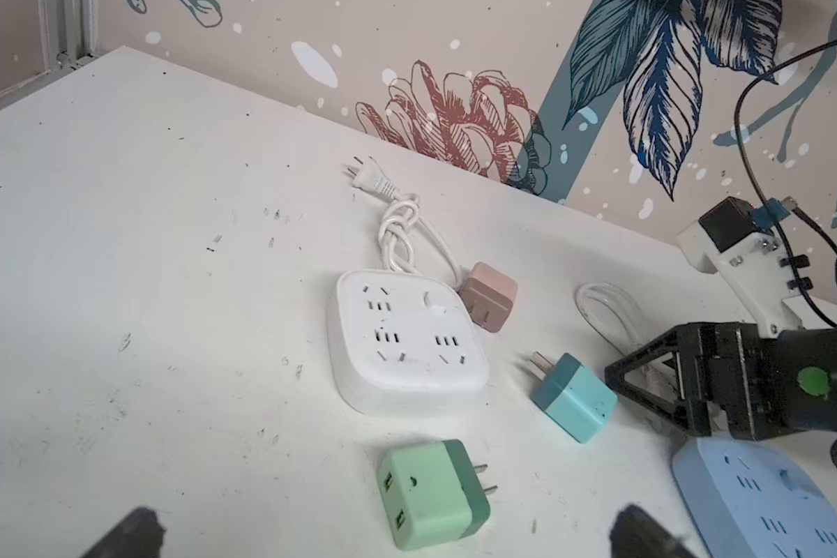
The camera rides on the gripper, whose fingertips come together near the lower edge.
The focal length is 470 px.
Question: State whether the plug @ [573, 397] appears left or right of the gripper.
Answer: right

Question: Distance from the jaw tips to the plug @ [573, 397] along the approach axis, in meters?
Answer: 0.181 meters

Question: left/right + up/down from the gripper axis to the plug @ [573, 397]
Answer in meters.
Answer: right 0.132 meters, down 0.131 meters

